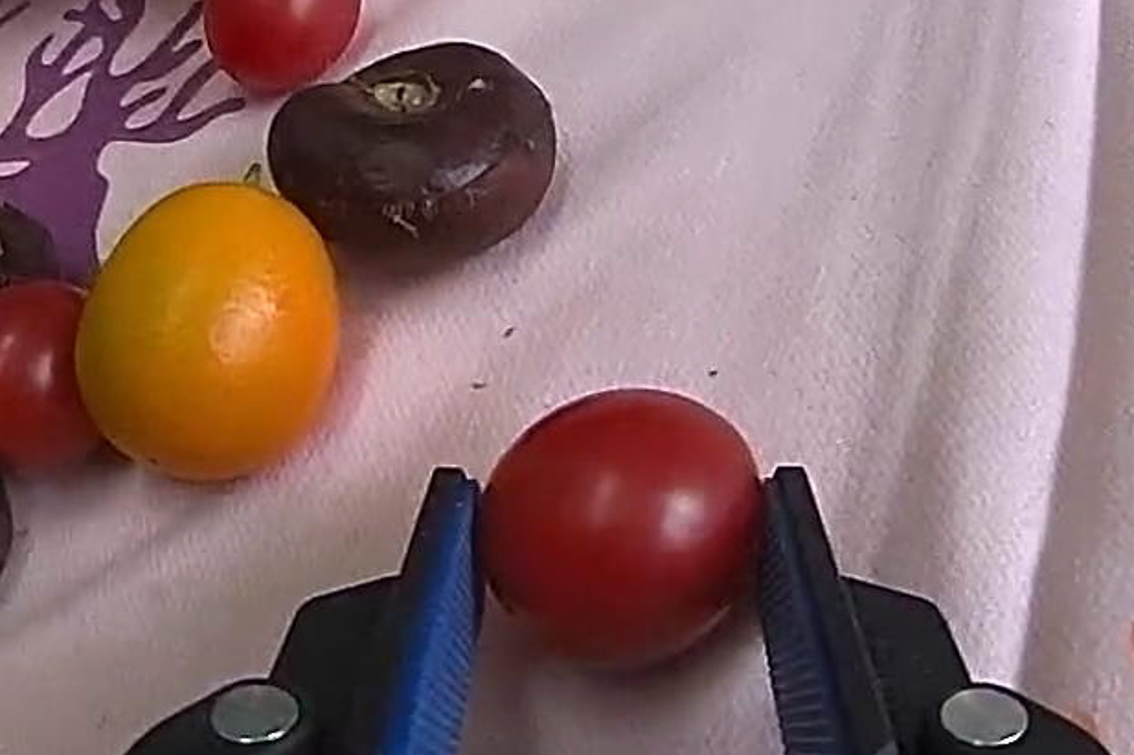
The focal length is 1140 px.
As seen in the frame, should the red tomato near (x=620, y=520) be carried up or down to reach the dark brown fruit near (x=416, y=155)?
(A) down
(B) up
(B)
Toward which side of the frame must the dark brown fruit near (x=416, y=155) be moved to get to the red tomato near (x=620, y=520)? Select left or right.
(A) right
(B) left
(A)
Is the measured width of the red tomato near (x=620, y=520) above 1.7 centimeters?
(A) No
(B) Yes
(B)
